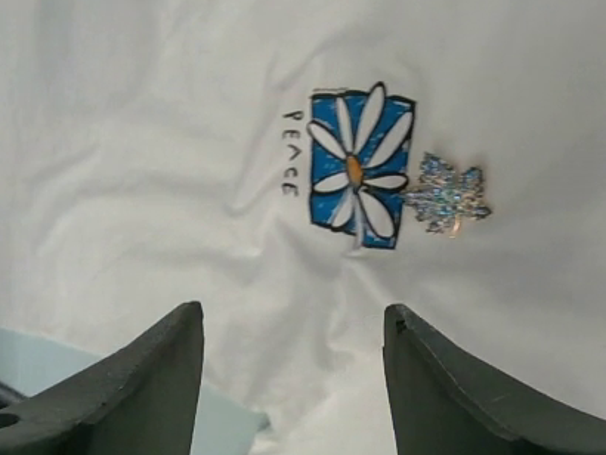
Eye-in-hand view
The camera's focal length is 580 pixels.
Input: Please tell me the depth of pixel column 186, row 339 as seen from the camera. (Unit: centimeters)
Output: 12.3 cm
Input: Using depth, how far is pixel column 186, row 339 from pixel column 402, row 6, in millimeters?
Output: 216 mm
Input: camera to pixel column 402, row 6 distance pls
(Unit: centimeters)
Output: 28.0 cm
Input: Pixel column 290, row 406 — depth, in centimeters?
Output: 32.5 cm
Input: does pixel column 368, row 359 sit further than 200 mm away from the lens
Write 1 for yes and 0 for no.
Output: 1
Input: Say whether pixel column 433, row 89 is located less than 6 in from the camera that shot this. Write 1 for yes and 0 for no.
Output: 0
